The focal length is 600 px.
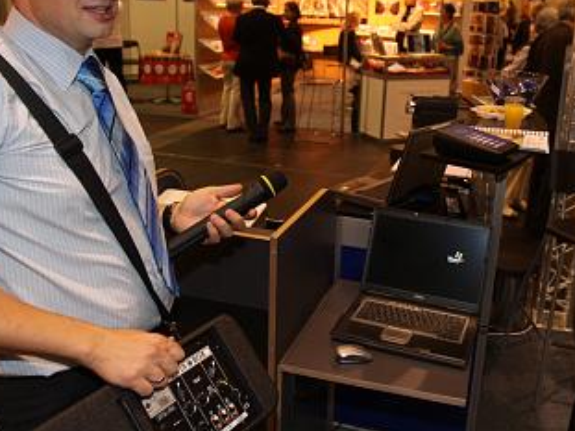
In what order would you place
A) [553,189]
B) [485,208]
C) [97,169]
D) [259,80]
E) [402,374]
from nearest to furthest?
[97,169], [402,374], [485,208], [553,189], [259,80]

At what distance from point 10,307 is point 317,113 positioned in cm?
872

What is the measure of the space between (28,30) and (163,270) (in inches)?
21.5

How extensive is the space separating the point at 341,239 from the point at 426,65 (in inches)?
247

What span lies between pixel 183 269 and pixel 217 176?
4326 mm

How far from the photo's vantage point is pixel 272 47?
23.5ft

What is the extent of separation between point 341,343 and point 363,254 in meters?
0.45

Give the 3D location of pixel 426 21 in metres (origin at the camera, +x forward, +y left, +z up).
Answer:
(11.43, -2.77, 3.85)

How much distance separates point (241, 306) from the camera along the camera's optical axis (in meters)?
1.79

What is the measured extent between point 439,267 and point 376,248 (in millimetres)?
222

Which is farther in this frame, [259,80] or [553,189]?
[259,80]

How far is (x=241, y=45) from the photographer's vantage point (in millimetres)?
7170

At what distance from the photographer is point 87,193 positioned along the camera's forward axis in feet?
3.70

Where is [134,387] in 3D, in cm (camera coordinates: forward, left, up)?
(98, 22, -26)

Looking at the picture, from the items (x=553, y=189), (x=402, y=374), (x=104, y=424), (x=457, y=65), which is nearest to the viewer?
(x=104, y=424)

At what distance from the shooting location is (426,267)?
197cm

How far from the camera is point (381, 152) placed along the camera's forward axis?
7.18m

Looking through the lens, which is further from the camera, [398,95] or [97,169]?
[398,95]

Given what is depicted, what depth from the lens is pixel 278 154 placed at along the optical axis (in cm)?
704

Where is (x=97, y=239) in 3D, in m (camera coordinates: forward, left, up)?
(1.18, 0.34, -0.04)

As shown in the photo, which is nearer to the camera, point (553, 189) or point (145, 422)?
point (145, 422)

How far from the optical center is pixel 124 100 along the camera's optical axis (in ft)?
4.77

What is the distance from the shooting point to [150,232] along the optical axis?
53.2 inches
